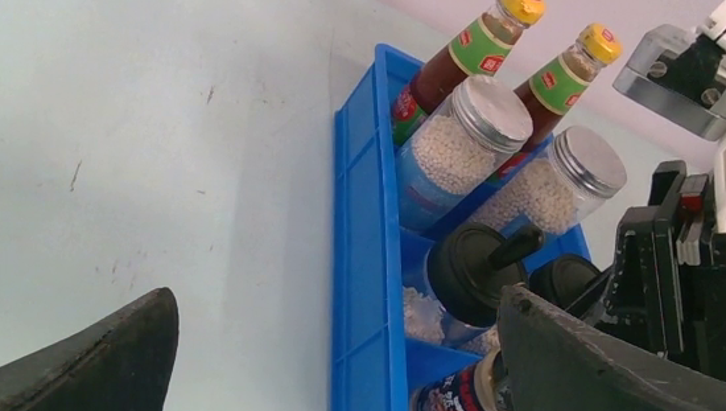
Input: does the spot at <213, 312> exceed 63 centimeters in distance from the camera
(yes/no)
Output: no
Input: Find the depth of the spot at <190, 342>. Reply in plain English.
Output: Roughly 34.2 centimeters from the viewpoint.
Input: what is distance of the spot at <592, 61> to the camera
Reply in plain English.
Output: Estimated at 44.3 centimeters.
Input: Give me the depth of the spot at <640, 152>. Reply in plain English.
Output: Roughly 85.2 centimeters.
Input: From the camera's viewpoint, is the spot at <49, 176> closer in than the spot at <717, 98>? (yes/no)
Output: no
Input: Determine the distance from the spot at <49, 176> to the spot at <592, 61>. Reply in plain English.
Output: Somewhere around 39.5 centimeters.
